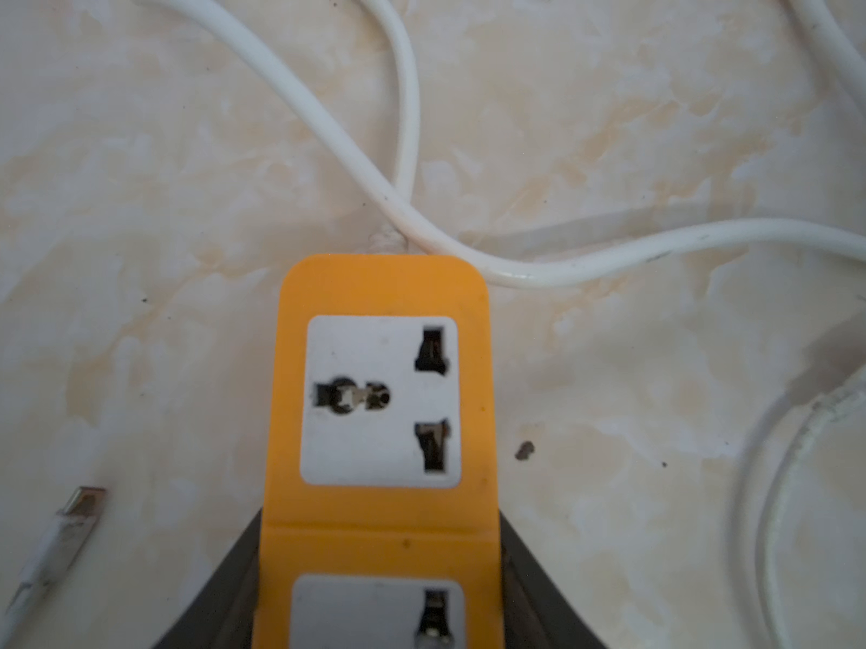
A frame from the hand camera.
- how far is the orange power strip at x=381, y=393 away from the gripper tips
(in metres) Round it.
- About 0.04 metres.
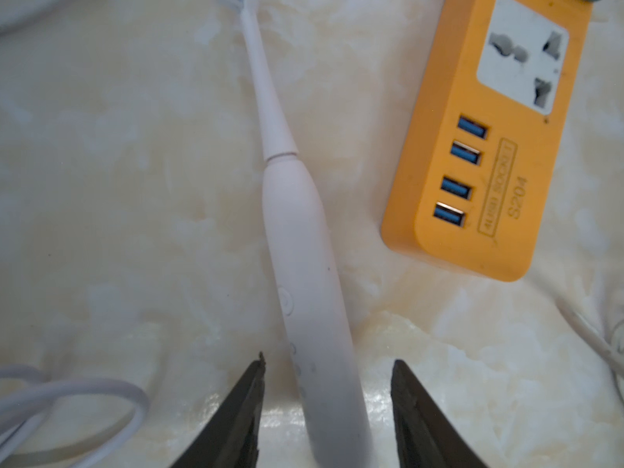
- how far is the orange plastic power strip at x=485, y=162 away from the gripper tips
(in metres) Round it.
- About 0.09 metres.
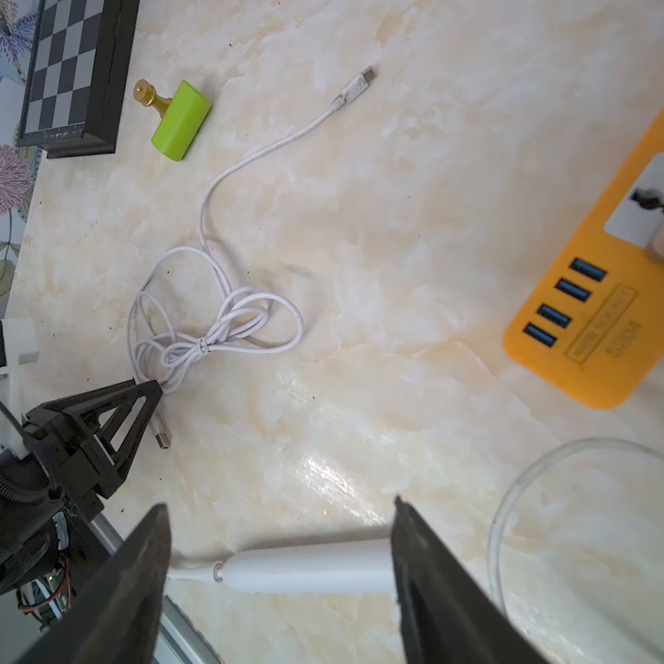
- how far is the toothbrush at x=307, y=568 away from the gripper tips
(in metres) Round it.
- About 0.17 metres.
